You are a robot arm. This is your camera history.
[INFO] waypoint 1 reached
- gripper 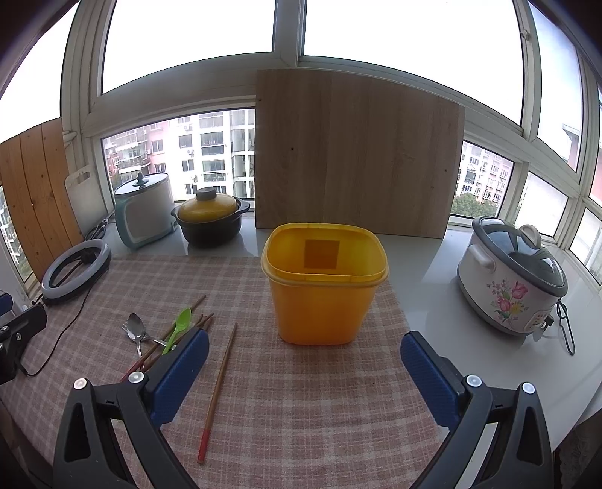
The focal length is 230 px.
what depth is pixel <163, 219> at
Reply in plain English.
Relative to the camera, pixel <163, 219> sits at a depth of 20.7 inches.
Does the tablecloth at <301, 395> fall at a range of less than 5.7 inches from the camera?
No.
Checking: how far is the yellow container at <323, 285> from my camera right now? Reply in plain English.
From the lens, the yellow container at <323, 285> is about 9.1 inches away.
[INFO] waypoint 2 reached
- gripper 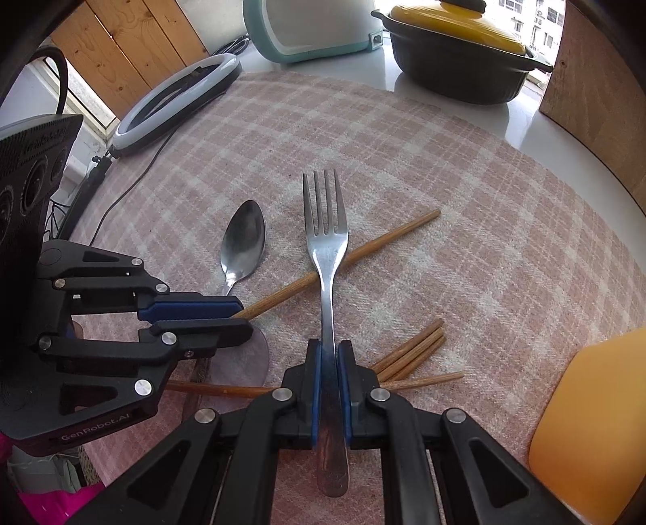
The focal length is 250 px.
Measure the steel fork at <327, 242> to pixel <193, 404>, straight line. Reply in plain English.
In the real scene, the steel fork at <327, 242> and pixel <193, 404> are separated by 5.4 inches, point to point.
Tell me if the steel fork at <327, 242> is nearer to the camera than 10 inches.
Yes.
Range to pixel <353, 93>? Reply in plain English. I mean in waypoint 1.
The camera is separated from pixel <353, 93> by 16.8 inches.
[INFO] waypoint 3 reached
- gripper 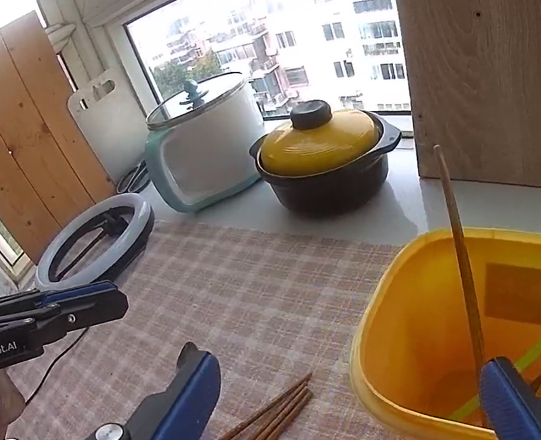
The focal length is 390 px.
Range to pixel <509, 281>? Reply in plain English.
Measured from the camera, pixel <509, 281> is 7.6 inches away.
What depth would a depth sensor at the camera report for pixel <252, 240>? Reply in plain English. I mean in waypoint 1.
In camera coordinates, pixel <252, 240> has a depth of 21.6 inches.
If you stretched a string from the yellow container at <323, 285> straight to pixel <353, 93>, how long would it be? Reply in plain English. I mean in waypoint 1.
Measured in 3D, the distance from the yellow container at <323, 285> to pixel <353, 93> is 18.5 inches.
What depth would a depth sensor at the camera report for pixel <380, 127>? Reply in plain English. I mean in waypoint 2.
From where the picture was taken, pixel <380, 127> is about 6.7 inches away.
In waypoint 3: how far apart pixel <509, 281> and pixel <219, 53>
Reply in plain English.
The estimated distance from pixel <219, 53> to pixel <509, 281> is 25.9 inches.
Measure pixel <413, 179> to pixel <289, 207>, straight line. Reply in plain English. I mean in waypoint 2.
Taking depth into account, pixel <413, 179> and pixel <289, 207> are 3.4 inches apart.
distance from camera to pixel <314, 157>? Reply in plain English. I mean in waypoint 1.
Pixel <314, 157> lies at roughly 20.0 inches from the camera.
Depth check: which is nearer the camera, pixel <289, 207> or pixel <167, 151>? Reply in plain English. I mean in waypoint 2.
Measured from the camera, the closer of pixel <289, 207> and pixel <167, 151> is pixel <289, 207>.
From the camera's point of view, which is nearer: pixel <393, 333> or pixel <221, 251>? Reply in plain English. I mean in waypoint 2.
In the comparison between pixel <393, 333> and pixel <221, 251>, the closer to the camera is pixel <393, 333>.
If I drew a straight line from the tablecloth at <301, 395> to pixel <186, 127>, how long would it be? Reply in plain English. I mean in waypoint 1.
The direct distance between the tablecloth at <301, 395> and pixel <186, 127> works out to 28.5 inches.
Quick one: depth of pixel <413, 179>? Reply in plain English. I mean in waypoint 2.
The distance from the camera to pixel <413, 179> is 5.9 inches.
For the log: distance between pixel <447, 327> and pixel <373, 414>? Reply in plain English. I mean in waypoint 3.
Taking depth into account, pixel <447, 327> and pixel <373, 414> are 4.6 inches apart.
